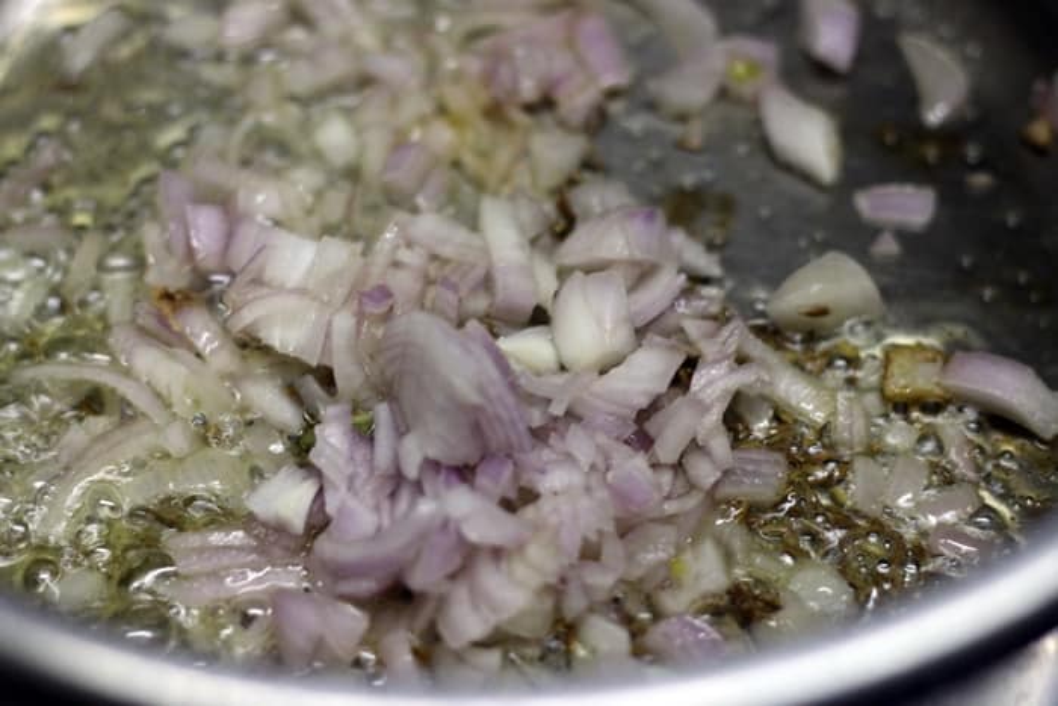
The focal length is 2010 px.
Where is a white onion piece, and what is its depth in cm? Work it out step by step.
Position in the image: (232, 585)
Edge pixels: (159, 593), (304, 576)
Size in the image = sqrt((304 - 159)^2 + (593 - 576)^2) = 146 px
Physical size ≈ 1.7 cm
Distance from the camera = focal length * physical size / size in the image = 2010 * 1.7 / 146 = 23.4 cm
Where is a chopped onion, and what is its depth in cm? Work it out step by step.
Position in the image: (451, 392)
Edge pixels: (393, 321), (502, 452)
Size in the image = sqrt((502 - 393)^2 + (452 - 321)^2) = 170 px
Physical size ≈ 1.9 cm
Distance from the camera = focal length * physical size / size in the image = 2010 * 1.9 / 170 = 22.5 cm
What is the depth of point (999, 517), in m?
0.241
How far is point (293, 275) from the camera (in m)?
0.249
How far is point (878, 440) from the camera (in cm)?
24.7
